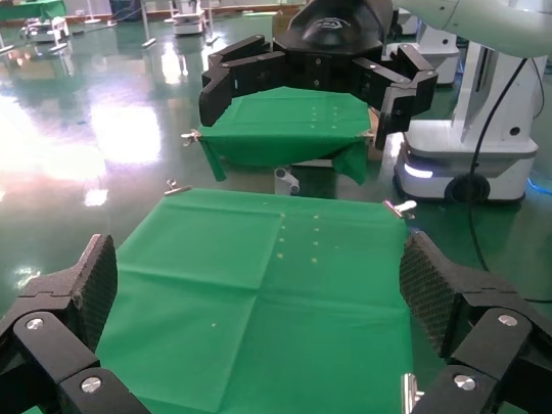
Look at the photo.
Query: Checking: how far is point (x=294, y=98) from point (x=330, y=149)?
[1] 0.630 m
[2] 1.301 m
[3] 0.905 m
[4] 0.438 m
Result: 4
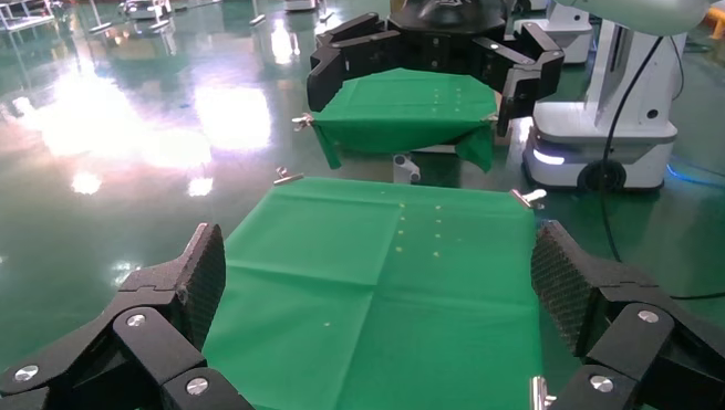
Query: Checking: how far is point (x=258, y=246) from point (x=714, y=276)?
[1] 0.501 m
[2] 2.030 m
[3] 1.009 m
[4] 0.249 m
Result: 2
